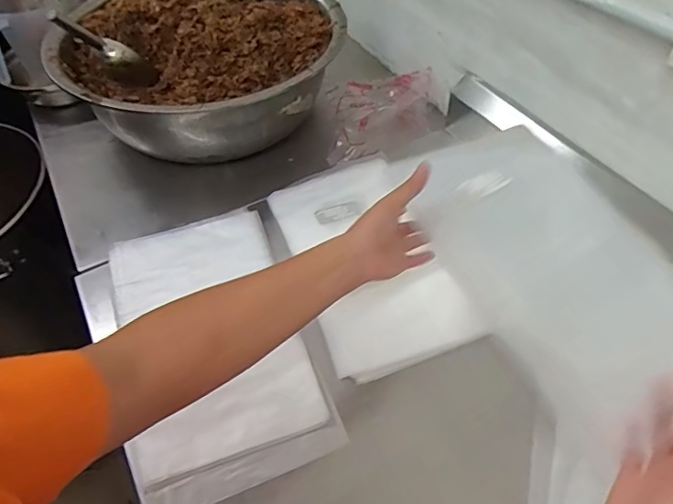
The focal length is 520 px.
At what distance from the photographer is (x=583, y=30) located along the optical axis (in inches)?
25.56

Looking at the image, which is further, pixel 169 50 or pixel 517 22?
pixel 169 50

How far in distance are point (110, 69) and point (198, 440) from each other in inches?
26.11

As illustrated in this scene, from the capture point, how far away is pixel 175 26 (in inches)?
37.26

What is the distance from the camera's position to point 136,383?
0.391m

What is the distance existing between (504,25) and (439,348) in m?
0.524

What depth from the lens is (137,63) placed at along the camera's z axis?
910 millimetres

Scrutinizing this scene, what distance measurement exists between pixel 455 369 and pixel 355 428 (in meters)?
0.140

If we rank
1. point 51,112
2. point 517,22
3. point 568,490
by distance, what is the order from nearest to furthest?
point 568,490
point 517,22
point 51,112

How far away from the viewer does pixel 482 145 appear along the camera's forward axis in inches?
22.87

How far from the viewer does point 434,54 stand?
967 mm

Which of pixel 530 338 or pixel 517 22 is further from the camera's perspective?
pixel 517 22

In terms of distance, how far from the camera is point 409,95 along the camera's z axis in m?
0.980

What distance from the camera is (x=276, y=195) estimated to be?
2.668 ft

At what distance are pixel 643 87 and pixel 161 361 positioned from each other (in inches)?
23.61

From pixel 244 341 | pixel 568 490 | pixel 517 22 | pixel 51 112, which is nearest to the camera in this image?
pixel 244 341

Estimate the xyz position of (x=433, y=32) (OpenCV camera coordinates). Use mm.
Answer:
(178, -404, 944)

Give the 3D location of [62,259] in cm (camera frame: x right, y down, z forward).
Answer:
(-51.3, 1.3, 96.3)

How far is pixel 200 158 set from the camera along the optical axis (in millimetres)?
897

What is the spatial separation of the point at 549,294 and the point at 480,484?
0.729 ft

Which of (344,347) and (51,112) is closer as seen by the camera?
(344,347)

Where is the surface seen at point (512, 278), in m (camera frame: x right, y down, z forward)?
(0.205, 0.031, 0.607)

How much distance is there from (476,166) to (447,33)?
1.535 feet
